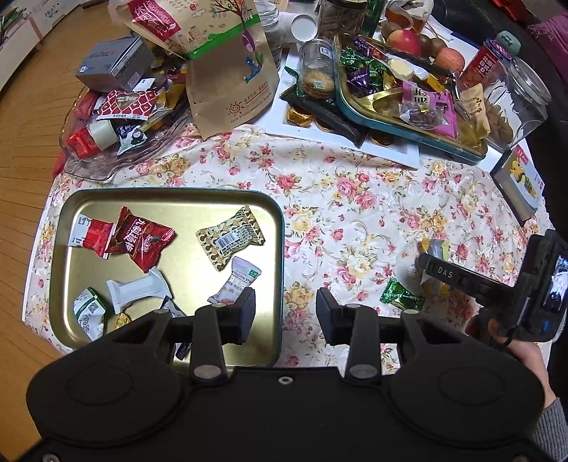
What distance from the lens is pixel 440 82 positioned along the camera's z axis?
347 mm

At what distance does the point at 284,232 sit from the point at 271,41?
0.922 ft

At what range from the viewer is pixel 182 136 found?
12.50 inches

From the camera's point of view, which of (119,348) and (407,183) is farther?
(407,183)

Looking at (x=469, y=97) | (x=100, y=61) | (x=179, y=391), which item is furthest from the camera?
(x=469, y=97)

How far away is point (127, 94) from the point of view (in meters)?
0.28

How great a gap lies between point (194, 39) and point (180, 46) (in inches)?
0.69

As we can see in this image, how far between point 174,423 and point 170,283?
0.843 feet

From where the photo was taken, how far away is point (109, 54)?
0.25 meters

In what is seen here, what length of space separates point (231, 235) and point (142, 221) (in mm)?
105

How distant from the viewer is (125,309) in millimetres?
260

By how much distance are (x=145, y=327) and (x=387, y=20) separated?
67.9cm

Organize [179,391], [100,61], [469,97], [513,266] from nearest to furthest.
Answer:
[179,391] → [100,61] → [513,266] → [469,97]

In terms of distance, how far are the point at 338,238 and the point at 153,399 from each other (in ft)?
0.92

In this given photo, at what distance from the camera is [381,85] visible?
0.30 meters

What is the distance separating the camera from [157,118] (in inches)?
11.62

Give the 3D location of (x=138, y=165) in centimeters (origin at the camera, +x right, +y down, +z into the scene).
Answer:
(-18.5, -8.3, 28.8)

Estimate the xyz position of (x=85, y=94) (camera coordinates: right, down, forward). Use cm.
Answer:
(-34.5, -23.5, 30.8)

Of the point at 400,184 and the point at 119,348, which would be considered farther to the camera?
the point at 400,184

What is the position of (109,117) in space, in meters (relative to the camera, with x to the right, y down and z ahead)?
(-0.235, -0.150, 0.269)

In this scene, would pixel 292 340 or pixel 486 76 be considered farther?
pixel 486 76

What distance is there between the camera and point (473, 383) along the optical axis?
0.05 metres

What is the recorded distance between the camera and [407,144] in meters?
0.34
